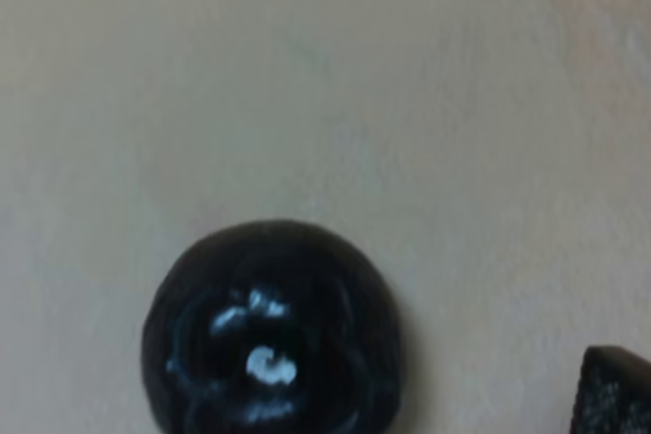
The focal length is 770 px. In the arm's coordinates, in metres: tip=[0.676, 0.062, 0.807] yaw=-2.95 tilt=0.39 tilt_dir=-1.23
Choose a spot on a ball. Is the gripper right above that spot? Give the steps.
Ball: pixel (274, 356)
Where the gripper would land: (282, 369)
Gap right in the image ~ -0.002 m
Gap up in the image ~ 0.002 m
Image right, in the arm's axes = (cos(yaw), sin(yaw)) = (cos(-2.95), sin(-2.95)) = (-0.982, -0.190)
Image up, in the arm's axes = (-sin(yaw), cos(yaw)) = (0.190, -0.982)
Move = gap right * image right + gap up * image up = -0.002 * (-0.982, -0.190) + 0.002 * (0.190, -0.982) = (0.002, -0.002) m
New position = tip + move = (0.676, 0.062) + (0.002, -0.002) = (0.678, 0.060) m
Length of the move = sqrt(0.002**2 + (-0.002)**2) = 0.003 m
Lined up (within 0.02 m)? 0.003 < 0.02, so yes
